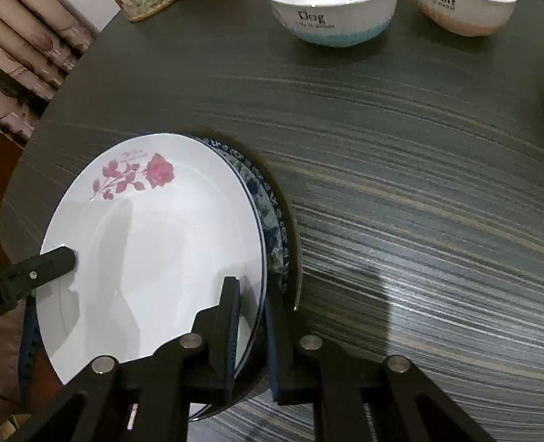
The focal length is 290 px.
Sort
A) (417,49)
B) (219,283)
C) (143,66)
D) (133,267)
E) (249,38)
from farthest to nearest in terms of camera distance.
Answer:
(143,66) → (249,38) → (417,49) → (133,267) → (219,283)

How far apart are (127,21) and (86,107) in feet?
0.68

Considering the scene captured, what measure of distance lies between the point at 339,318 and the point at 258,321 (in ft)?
0.21

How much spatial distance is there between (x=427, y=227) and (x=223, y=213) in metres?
0.12

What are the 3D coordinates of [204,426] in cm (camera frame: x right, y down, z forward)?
(-4.4, 14.3, 15.8)

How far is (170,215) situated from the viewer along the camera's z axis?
16.4 centimetres

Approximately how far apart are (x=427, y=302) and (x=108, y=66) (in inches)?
18.06

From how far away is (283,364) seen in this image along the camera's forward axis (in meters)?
0.07

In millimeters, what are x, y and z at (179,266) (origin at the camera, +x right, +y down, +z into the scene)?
(-52, 27, 157)

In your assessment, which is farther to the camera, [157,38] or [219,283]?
[157,38]

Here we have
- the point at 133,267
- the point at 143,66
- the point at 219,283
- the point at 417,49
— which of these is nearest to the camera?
the point at 219,283

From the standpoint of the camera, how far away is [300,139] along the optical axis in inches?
7.89

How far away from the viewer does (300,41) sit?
0.23 m

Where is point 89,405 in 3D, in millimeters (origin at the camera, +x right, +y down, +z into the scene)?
(-42, 45, 47)

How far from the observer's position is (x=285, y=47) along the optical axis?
234mm

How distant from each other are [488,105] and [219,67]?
0.24m

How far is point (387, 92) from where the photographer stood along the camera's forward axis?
0.19m

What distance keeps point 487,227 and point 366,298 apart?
93mm

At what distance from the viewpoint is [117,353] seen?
0.15m

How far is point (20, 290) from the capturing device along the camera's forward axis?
100 mm

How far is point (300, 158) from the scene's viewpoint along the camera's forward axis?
0.20m

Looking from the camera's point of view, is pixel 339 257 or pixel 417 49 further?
pixel 417 49

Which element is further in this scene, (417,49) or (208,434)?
(417,49)
